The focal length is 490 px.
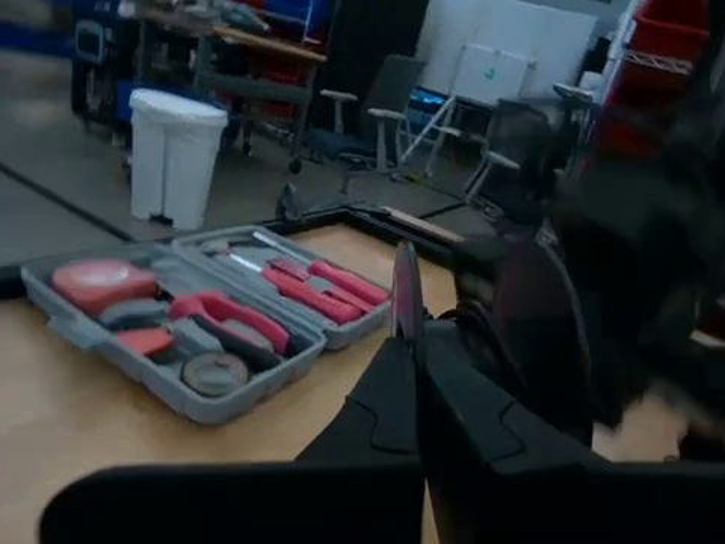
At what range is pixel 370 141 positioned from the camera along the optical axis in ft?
9.858

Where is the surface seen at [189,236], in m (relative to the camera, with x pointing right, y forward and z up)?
(-0.170, 0.484, 0.035)

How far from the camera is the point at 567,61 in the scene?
420.8 cm

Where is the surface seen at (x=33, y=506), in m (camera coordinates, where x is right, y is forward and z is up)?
(-0.150, 0.224, -0.107)

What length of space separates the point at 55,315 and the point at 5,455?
0.376ft

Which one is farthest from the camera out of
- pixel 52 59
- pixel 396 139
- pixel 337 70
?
pixel 52 59

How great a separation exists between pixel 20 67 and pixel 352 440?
19.222 feet

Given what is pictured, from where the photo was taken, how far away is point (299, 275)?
48.1cm

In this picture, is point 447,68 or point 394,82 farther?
point 447,68

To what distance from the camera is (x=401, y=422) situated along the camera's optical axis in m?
0.068

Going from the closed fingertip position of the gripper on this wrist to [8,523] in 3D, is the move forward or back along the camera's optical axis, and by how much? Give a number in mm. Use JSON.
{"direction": "forward", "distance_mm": 105}

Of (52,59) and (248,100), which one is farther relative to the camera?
(52,59)

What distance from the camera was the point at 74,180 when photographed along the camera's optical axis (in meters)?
2.788

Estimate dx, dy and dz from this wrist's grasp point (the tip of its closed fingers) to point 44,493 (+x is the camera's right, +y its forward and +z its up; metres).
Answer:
(-0.162, 0.121, -0.084)

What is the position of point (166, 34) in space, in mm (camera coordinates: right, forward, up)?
(-1379, 3471, 1678)

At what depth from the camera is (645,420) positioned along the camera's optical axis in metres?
0.422

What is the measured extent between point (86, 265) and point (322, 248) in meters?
0.284

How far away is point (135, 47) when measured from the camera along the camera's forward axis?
11.264 feet

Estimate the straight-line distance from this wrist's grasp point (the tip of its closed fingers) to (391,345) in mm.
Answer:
12

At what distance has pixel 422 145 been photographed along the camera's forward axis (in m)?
5.110

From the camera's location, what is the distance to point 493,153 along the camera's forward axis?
3.285m

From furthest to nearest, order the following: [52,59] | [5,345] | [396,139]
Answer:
1. [52,59]
2. [396,139]
3. [5,345]

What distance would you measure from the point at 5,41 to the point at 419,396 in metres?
5.626

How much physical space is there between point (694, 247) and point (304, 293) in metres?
0.304

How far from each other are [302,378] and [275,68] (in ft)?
12.326

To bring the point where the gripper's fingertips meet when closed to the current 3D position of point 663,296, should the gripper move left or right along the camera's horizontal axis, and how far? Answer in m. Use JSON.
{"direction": "right", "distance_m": 0.123}

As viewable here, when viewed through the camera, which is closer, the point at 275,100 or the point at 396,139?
the point at 396,139
